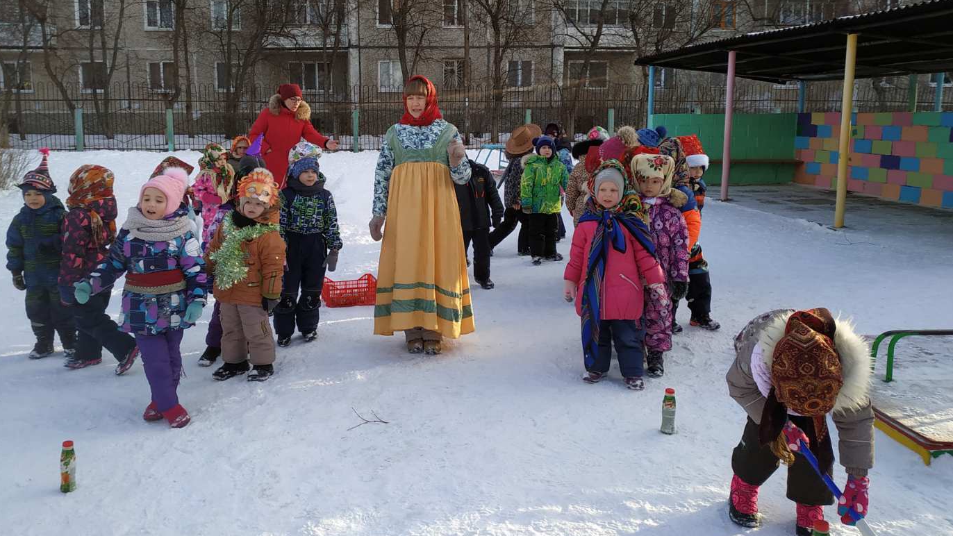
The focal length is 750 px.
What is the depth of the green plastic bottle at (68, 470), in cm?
363.5
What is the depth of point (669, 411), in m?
4.199
